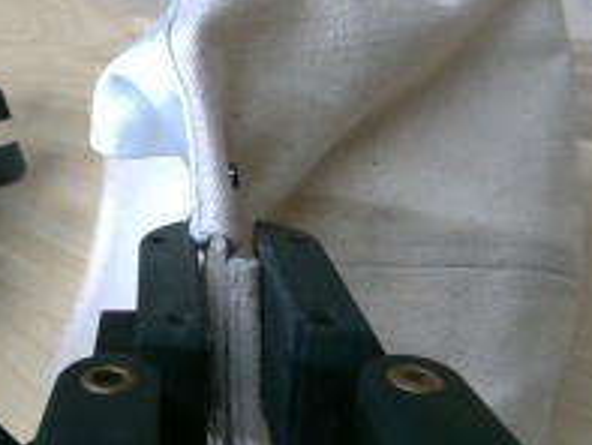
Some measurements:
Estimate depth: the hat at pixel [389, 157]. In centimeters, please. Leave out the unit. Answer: 17.0
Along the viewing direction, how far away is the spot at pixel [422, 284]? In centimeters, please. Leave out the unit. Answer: 17.3
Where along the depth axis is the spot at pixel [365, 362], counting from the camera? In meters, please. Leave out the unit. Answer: 0.078
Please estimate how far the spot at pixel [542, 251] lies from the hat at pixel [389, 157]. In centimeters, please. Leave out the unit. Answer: 4.4
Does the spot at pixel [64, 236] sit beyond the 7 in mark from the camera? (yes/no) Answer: yes
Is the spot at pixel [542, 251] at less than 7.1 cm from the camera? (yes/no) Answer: no
